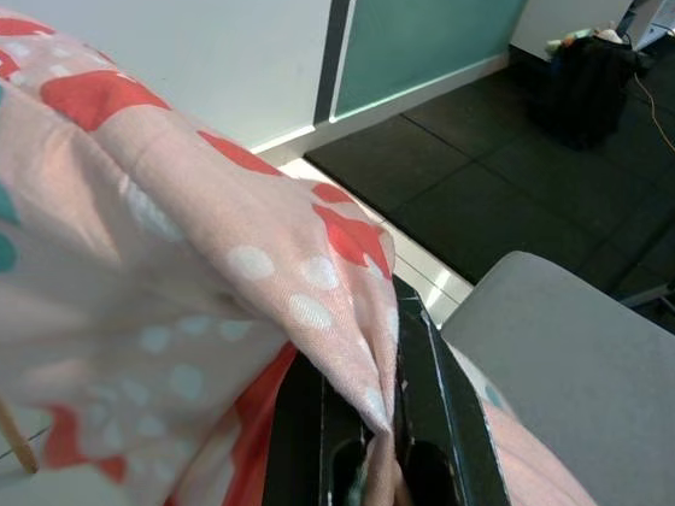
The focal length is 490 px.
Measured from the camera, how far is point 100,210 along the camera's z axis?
9.4 centimetres

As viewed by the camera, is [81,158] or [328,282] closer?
[328,282]

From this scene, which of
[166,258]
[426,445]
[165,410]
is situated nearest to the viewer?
[426,445]

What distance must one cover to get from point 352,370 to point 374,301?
0.012m

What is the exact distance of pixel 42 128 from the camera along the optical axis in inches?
3.99

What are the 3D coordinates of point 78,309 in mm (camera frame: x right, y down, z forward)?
(-62, 13, 117)

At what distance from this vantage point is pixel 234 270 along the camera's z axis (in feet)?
0.228

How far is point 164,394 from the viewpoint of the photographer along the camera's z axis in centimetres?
13.3

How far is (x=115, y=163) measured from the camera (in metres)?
0.090

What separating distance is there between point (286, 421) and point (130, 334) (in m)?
0.071

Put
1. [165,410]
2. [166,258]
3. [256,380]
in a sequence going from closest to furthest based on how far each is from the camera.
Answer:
[166,258] < [256,380] < [165,410]

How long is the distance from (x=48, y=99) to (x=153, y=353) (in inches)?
2.53

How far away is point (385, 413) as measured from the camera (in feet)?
0.218

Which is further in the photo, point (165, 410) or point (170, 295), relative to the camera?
point (165, 410)

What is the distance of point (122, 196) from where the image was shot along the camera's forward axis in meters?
0.089

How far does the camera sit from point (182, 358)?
0.391ft

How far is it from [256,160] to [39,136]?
45 mm

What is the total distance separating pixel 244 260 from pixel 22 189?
6.0 cm

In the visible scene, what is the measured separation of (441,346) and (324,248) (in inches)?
0.95

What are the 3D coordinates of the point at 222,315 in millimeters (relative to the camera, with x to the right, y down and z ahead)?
(-22, 12, 95)

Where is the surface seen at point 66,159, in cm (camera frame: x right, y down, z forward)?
(-5.4, -1.9, 9.7)

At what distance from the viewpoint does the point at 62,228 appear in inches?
3.83
